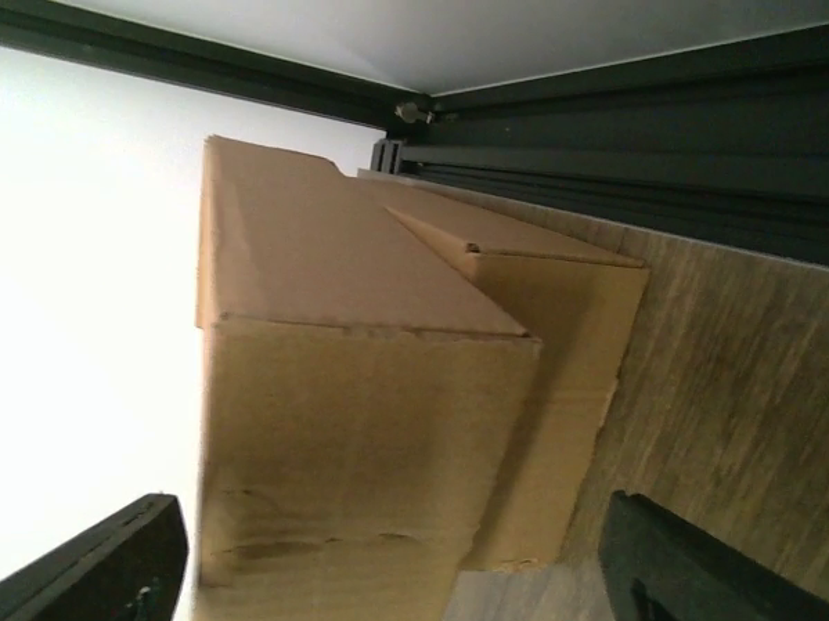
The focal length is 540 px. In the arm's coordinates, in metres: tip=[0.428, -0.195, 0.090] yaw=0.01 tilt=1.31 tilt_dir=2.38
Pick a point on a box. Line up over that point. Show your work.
Box: pixel (370, 379)
Spot straight below the gripper: (393, 526)
Gap right in the image ≈ 0.015 m (as if seen from straight overhead; perspective puts the point's pixel left of the landing spot)
Gap up in the image ≈ 0.023 m
Image right, in the arm's axes = (cos(yaw), sin(yaw)) = (cos(0.01), sin(0.01)) = (1.000, 0.010)
Image up, in the arm's axes = (-sin(yaw), cos(yaw)) = (-0.010, 1.000)
Move = gap right × image right + gap up × image up = 0.015 × (1.000, 0.010) + 0.023 × (-0.010, 1.000) = (0.015, 0.023) m
Target = tip + move = (0.428, -0.195) + (0.015, 0.023) = (0.443, -0.172) m
Length of the move = √(0.015² + 0.023²) = 0.027 m
Lined up before the move (within 0.02 m)? 0.027 ≥ 0.02, so no
